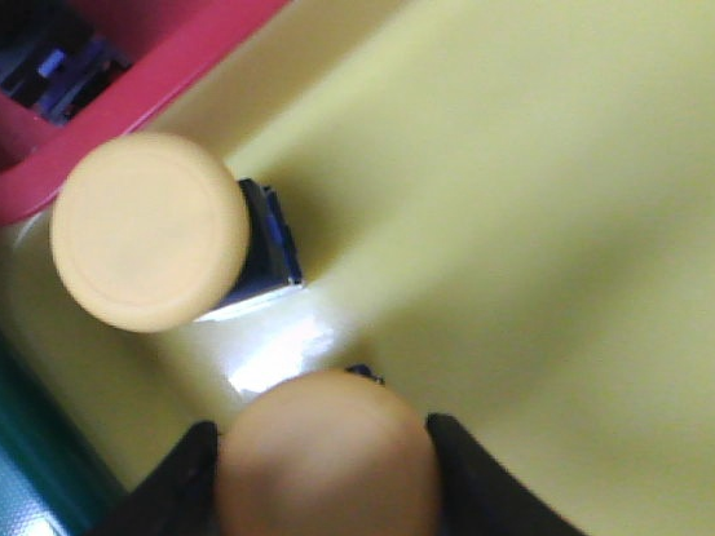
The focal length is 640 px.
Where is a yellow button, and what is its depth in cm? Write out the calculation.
Location: (149, 226)
Edges: (106, 320), (194, 143)
Span in pixels = √((194 − 106)² + (320 − 143)²) = 198 px
Real span ≈ 3.8 cm
Distance from the camera = focal length × real span / span in pixels = 640 × 3.8 / 198 = 12.3 cm
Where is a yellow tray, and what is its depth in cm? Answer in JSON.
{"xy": [502, 175], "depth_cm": 19.1}
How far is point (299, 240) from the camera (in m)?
0.197
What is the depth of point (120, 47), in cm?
20.3
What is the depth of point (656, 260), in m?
0.186
